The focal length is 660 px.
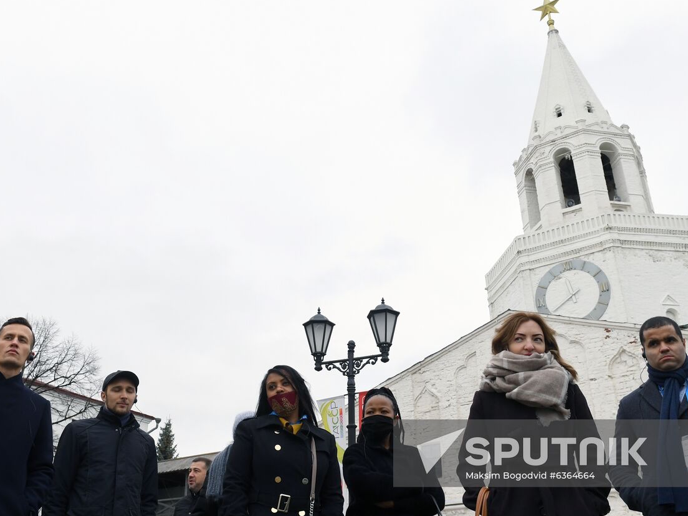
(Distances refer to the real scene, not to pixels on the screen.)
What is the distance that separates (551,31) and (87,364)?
1193 inches

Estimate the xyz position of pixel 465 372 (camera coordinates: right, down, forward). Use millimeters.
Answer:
(4338, 4089, 23472)

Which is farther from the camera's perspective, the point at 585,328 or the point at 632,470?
the point at 585,328

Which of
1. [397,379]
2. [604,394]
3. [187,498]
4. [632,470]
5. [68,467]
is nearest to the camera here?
[632,470]

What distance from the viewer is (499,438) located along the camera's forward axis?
4.16m

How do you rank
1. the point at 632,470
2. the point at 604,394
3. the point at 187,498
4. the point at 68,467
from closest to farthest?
the point at 632,470, the point at 68,467, the point at 187,498, the point at 604,394

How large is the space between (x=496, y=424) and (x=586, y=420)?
57 cm

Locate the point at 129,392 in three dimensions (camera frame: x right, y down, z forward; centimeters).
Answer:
(-184, 116, 575)

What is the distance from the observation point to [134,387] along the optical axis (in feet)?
19.1

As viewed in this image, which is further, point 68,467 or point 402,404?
point 402,404

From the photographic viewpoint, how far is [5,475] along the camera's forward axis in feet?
14.4

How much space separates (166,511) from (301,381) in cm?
2414

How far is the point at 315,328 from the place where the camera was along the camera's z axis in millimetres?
11496

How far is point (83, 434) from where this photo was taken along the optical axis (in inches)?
212

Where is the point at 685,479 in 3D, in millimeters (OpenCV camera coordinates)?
(2154, 1396, 4100)

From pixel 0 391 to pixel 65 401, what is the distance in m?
28.8

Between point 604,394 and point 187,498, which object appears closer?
point 187,498

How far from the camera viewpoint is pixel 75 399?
31.6 metres

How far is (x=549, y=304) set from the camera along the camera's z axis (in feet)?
85.3

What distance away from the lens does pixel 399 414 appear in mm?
5745

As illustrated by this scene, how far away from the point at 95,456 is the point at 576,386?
3712 millimetres

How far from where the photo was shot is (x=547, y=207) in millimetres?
29318

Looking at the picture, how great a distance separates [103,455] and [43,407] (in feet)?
2.19
